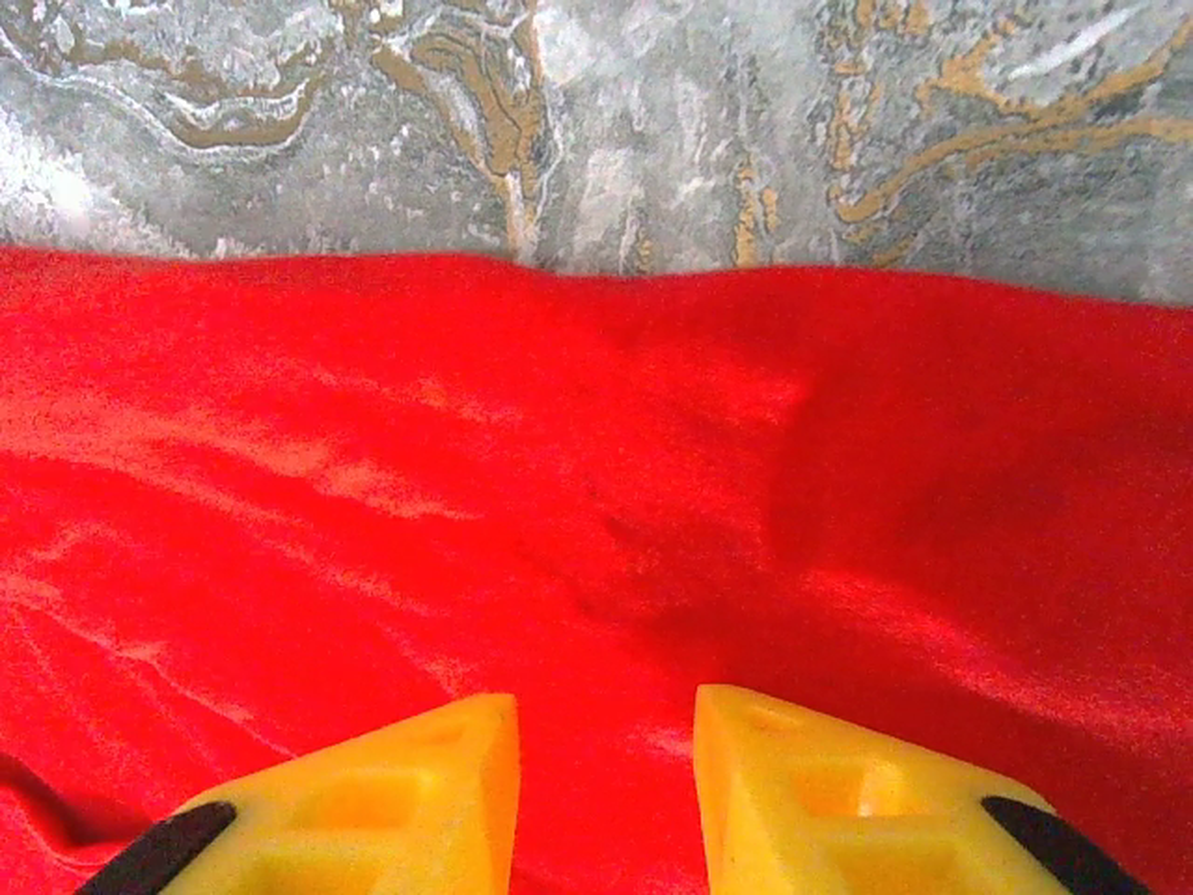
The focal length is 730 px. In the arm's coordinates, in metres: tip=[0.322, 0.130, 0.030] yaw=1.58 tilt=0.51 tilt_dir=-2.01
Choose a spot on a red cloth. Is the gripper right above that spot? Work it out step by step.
Red cloth: at (321, 498)
Where the gripper would land: (634, 690)
Gap right in the picture ≈ -0.052 m
Gap up in the picture ≈ 0.022 m
Picture right, in the arm's axes = (cos(yaw), sin(yaw)) = (cos(1.58), sin(1.58)) = (-0.009, 1.000)
Picture up, in the arm's axes = (-sin(yaw), cos(yaw)) = (-1.000, -0.009)
Move = gap right × picture right + gap up × picture up = -0.052 × (-0.009, 1.000) + 0.022 × (-1.000, -0.009) = (-0.022, -0.052) m
Goal = tip + move = (0.322, 0.130) + (-0.022, -0.052) = (0.300, 0.078) m
Length of the move = √((-0.022)² + (-0.052)²) = 0.056 m
Lined up (within 0.02 m)? 0.056 ≥ 0.02, so no
